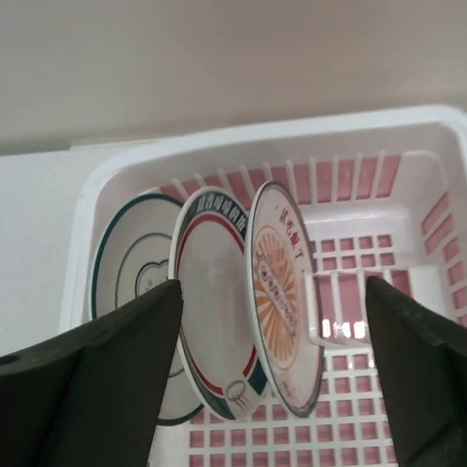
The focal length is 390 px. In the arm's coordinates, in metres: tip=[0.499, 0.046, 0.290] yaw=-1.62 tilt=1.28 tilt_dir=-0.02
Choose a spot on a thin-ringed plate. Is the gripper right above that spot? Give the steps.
Thin-ringed plate: pixel (279, 260)
Where the gripper would land: (303, 349)
Gap right in the image ≈ -0.015 m
Gap up in the image ≈ 0.066 m
Image right, in the arm's axes = (cos(yaw), sin(yaw)) = (cos(-1.62), sin(-1.62)) = (-0.049, -0.999)
Image up, in the arm's axes = (-sin(yaw), cos(yaw)) = (0.999, -0.049)
Move = gap right × image right + gap up × image up = -0.015 × (-0.049, -0.999) + 0.066 × (0.999, -0.049) = (0.067, 0.012) m
Goal = tip + move = (0.499, 0.046) + (0.067, 0.012) = (0.566, 0.058) m
Length of the move = √(0.067² + 0.012²) = 0.068 m
Lined up (within 0.02 m)? 0.068 ≥ 0.02, so no
